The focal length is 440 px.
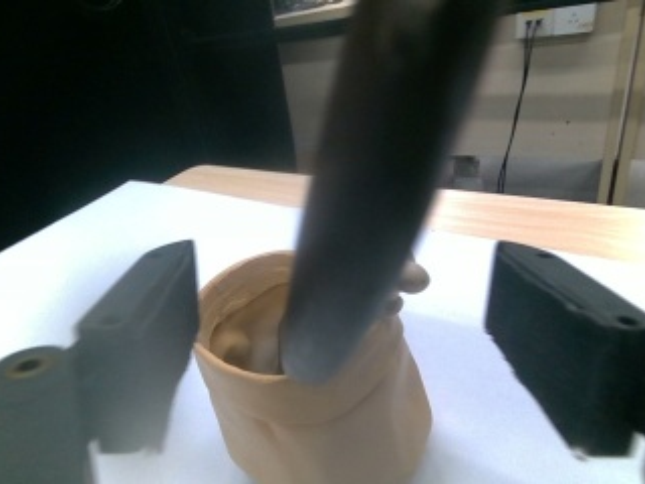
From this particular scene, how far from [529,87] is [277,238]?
3.758ft

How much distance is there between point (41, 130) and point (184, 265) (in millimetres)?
1339

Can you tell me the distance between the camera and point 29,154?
1.14 m

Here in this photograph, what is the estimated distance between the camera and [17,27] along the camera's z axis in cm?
107.7

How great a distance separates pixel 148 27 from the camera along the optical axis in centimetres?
130.5

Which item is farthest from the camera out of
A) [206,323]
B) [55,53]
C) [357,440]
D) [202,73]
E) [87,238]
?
[202,73]

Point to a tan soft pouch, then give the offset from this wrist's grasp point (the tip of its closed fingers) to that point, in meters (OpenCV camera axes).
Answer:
(311, 424), offset (-0.007, 0.048, 0.018)

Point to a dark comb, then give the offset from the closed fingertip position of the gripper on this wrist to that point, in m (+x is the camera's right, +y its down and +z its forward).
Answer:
(371, 182), offset (0.003, -0.014, -0.054)

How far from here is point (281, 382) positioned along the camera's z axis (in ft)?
0.41

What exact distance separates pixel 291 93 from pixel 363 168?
1608 millimetres

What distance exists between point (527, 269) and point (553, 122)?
135.2 centimetres

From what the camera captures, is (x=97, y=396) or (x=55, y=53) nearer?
(x=97, y=396)

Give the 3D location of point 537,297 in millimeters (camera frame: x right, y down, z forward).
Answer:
(39, 10, 81)

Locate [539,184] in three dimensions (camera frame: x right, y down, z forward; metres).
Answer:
(0.676, -0.180, 1.394)

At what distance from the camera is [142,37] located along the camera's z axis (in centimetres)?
132.7

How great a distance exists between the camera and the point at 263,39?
1180 millimetres

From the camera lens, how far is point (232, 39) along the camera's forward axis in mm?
1218

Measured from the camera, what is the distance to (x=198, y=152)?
4.983ft

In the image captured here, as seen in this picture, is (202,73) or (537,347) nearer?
(537,347)
